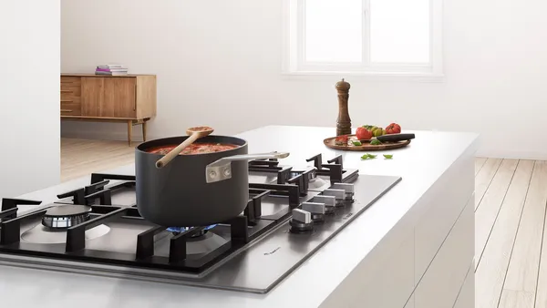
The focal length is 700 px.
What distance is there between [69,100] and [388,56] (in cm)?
328

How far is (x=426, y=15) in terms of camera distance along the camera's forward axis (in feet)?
22.1

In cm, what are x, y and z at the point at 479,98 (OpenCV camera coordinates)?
(192, -51, 655)

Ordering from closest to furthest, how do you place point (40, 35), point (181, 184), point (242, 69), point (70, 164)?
point (181, 184)
point (40, 35)
point (70, 164)
point (242, 69)

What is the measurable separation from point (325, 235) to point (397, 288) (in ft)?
0.82

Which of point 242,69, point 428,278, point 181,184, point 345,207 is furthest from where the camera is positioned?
point 242,69

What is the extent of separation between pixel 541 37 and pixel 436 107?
112 centimetres

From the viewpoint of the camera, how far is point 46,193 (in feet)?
4.42

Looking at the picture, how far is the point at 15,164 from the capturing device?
3676 millimetres

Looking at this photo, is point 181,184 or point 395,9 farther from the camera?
point 395,9

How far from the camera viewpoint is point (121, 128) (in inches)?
305

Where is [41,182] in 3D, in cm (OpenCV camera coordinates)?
(-128, 16, 388)

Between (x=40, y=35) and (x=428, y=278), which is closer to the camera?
(x=428, y=278)

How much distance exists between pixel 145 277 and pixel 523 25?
241 inches

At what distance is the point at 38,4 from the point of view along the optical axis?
12.2 ft

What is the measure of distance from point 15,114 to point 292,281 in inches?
123

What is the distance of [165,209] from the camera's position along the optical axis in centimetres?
90

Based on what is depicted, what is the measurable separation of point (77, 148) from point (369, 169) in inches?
235

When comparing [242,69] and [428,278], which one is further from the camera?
[242,69]

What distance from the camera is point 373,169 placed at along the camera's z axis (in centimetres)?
169

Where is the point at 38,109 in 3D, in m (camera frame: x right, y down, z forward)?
(-1.26, -0.24, 3.79)

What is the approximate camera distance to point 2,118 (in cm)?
356

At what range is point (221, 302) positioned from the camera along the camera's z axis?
760 millimetres
